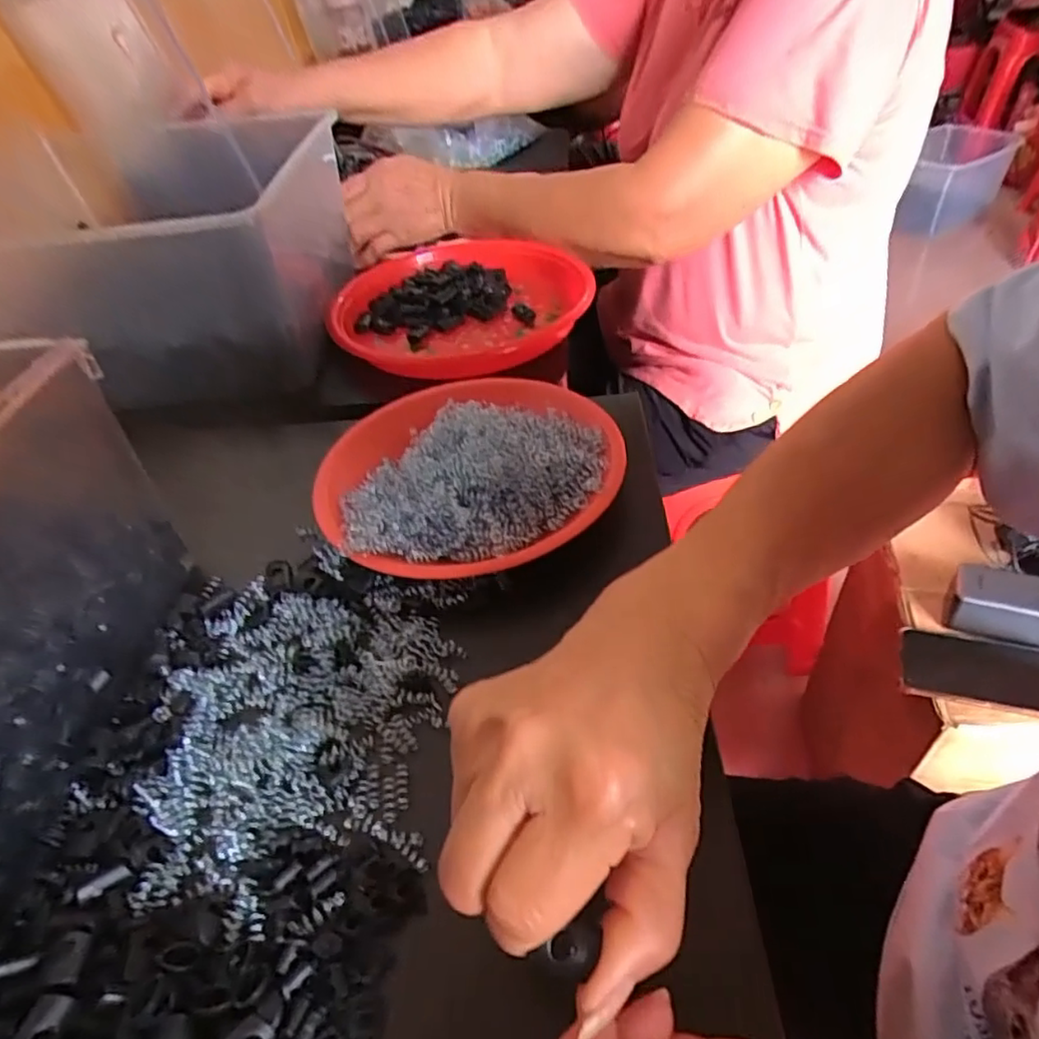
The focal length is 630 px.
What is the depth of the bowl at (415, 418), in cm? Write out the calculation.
Edge pixels: (311, 506), (625, 453)
Actual size ≈ 20.5 cm
Apparent size = √((625 - 311)² + (506 - 453)²) = 318 px
Distance from the camera = focal length · actual size / apparent size = 630 · 20.5 / 318 = 40.6 cm
